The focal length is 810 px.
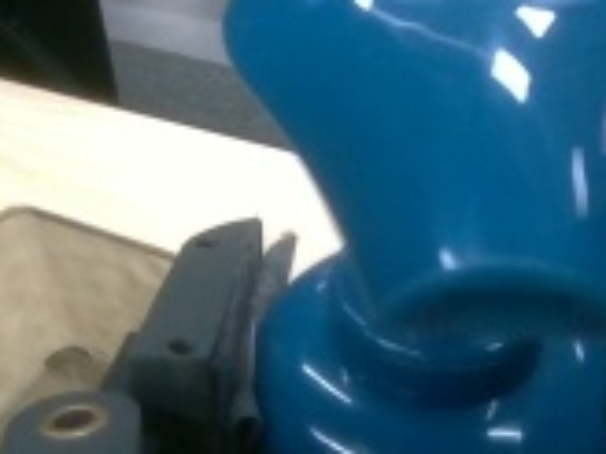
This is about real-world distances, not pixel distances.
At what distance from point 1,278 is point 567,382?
26.5cm

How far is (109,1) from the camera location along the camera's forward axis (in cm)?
213.7

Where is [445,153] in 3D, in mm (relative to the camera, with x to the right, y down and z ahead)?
(10, -5, 57)

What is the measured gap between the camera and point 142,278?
0.29 meters

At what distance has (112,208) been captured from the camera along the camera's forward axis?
16.85 inches

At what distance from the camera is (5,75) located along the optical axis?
1.40 meters

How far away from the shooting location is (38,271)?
31.3 cm

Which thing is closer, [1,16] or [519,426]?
[519,426]

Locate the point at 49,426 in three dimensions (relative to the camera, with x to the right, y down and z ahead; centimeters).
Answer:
(-2.1, 1.7, 6.9)

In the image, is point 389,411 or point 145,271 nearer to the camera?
point 389,411

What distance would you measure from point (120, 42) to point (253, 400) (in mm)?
1985

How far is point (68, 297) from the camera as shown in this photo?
32.1 cm

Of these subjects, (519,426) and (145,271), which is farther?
(145,271)

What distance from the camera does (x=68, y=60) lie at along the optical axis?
4.561 feet

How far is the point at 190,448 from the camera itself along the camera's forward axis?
74mm

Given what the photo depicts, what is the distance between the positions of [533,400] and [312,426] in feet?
0.07
